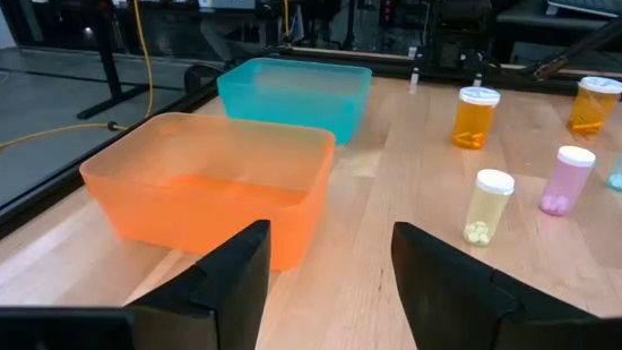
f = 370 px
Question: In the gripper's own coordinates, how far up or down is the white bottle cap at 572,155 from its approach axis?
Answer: down 3.5 centimetres

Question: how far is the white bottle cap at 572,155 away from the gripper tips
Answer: 30.6 centimetres

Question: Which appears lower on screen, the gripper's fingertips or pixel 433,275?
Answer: pixel 433,275

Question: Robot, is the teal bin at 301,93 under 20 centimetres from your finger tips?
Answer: no

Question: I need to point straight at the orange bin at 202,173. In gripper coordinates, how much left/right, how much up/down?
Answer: left 11.4 centimetres, down 7.4 centimetres

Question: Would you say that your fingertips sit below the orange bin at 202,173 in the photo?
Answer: yes

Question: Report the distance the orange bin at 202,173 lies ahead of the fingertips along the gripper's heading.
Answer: 26.7 centimetres

